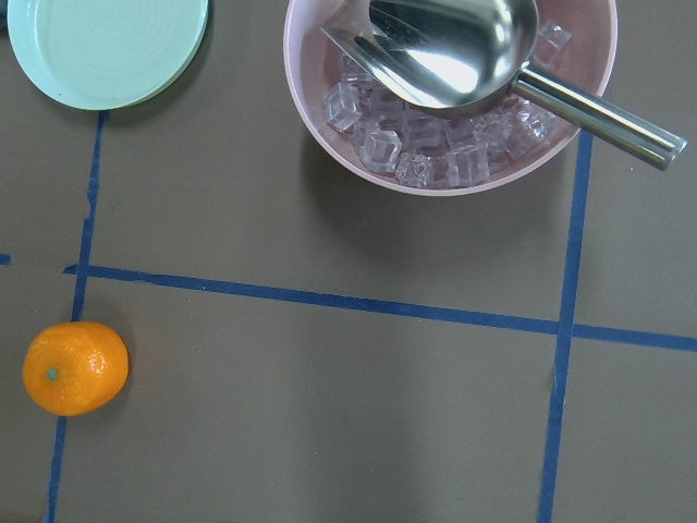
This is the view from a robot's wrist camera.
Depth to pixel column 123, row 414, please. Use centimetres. About 42.8 centimetres.
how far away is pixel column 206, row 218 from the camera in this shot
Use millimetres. 425 millimetres.
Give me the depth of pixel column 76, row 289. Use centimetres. I'd say 44.0 centimetres.
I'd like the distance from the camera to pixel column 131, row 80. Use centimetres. 43.5 centimetres, roughly.
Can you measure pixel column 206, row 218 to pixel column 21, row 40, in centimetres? ~23.0 centimetres
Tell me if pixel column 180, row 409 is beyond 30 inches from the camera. No
